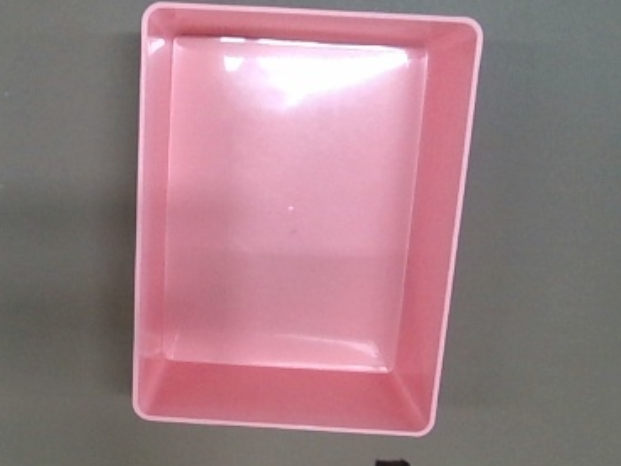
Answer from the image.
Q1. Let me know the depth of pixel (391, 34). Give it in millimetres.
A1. It's 524 millimetres away.

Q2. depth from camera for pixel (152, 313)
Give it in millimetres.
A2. Close to 548 millimetres.

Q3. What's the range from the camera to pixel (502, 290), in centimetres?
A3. 62.0 centimetres or so.

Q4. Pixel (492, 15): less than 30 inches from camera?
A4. yes

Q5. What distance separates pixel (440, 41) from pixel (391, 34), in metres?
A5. Somewhere around 0.039 metres.

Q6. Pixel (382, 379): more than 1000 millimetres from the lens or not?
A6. no

